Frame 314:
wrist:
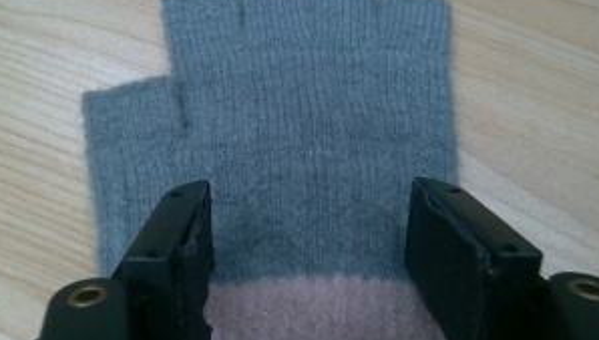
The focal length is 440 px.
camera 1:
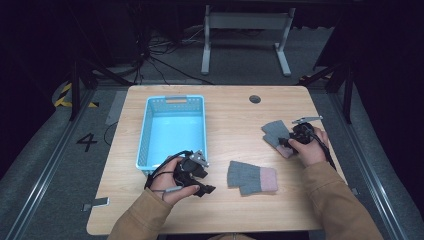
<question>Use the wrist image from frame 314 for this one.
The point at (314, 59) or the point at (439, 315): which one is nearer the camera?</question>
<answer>point at (439, 315)</answer>
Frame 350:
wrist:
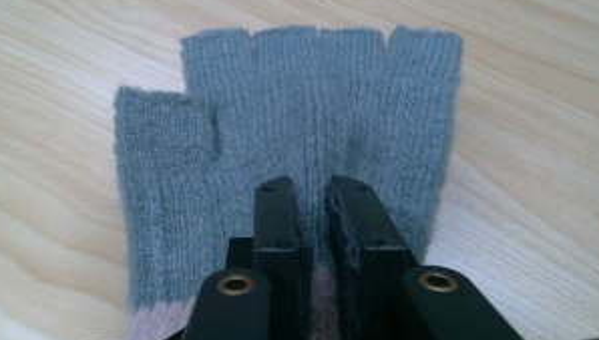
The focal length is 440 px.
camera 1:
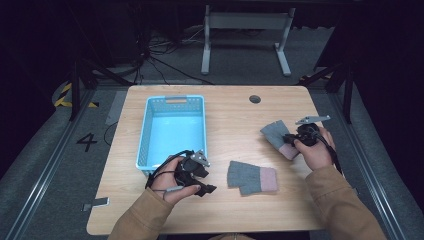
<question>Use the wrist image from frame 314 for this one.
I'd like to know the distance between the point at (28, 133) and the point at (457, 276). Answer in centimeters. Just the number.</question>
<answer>13.0</answer>
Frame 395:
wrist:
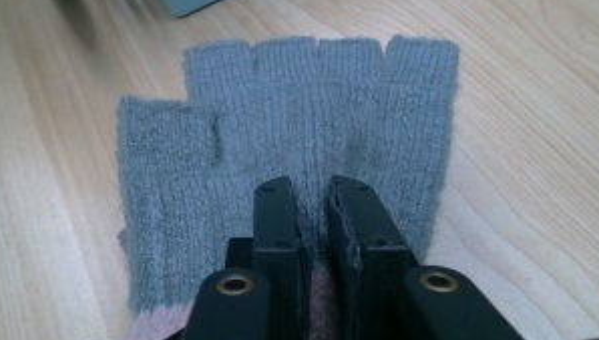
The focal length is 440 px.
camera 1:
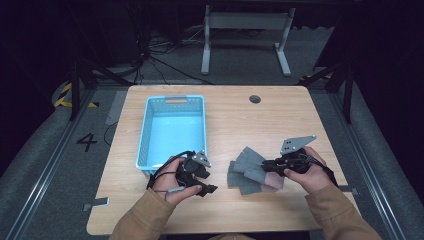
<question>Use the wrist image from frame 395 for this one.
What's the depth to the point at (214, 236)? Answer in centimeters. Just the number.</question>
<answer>14.7</answer>
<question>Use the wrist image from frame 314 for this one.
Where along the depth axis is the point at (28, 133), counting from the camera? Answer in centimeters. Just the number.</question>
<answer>13.3</answer>
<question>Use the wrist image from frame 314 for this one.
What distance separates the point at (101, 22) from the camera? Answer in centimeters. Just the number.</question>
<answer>15.2</answer>
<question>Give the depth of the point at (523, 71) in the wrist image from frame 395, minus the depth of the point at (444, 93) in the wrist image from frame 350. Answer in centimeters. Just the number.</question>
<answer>8.5</answer>
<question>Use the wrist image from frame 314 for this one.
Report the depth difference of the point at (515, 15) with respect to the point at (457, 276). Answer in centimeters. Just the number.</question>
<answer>8.3</answer>
